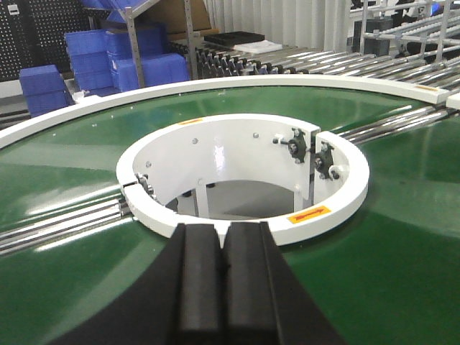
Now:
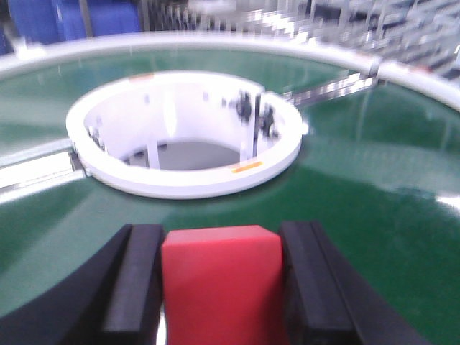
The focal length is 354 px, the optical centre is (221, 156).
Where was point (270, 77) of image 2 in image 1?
[323, 114]
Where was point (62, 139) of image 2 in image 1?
[112, 185]
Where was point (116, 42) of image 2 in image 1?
[166, 88]
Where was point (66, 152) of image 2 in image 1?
[115, 199]
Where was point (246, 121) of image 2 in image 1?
[301, 161]
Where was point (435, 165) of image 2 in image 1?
out of view
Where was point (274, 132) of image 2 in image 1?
[334, 171]
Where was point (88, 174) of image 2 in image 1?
[135, 218]
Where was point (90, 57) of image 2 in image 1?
[141, 103]
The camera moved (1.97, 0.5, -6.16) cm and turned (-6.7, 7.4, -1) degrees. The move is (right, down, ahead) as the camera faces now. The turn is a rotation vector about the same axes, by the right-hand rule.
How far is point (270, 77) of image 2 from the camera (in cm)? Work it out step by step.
Same point in image 1: (323, 114)
Lens distortion: small
With the camera's turn undone = (323, 114) rotated by (6.7, -7.4, 1) degrees = (278, 74)
Parallax in x = 278 - 270 = 8 px, too small to triangulate
Depth ~ 129.8 cm
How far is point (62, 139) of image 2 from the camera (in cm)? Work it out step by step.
Same point in image 1: (112, 185)
Lens distortion: small
With the camera's turn undone = (112, 185) rotated by (6.7, -7.4, 1) degrees = (60, 141)
Parallax in x = 60 - 62 = -2 px, too small to triangulate
Depth ~ 92.3 cm
